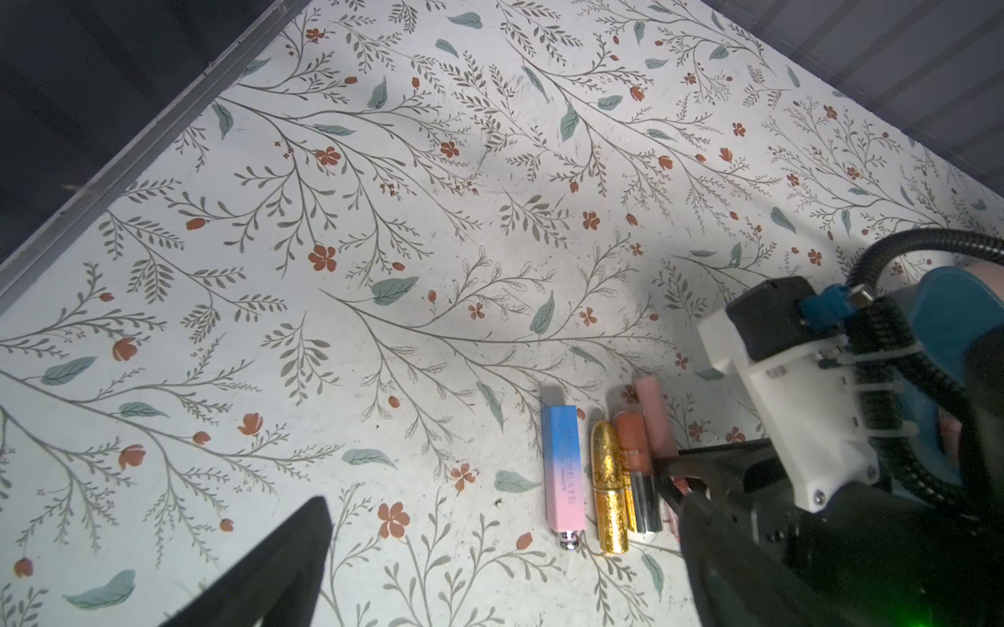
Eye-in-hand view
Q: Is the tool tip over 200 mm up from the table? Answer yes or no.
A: No.
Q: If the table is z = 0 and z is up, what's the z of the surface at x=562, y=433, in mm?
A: 19 mm.
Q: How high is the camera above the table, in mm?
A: 242 mm.
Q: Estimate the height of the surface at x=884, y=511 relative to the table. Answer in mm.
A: 126 mm.
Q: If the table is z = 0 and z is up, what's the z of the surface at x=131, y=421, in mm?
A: 0 mm.
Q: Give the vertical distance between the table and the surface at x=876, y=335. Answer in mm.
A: 138 mm.
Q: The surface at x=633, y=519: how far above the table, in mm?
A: 17 mm.
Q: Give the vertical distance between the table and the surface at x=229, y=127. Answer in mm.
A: 0 mm.
